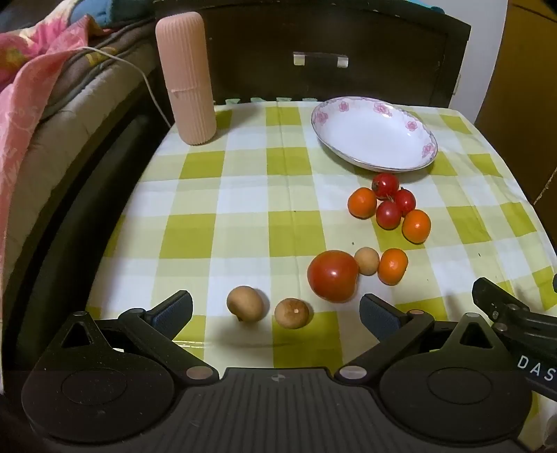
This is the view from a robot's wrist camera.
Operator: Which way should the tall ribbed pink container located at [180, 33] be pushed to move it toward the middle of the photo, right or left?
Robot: Right.
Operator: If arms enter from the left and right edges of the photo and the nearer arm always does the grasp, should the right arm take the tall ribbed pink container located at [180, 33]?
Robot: No.
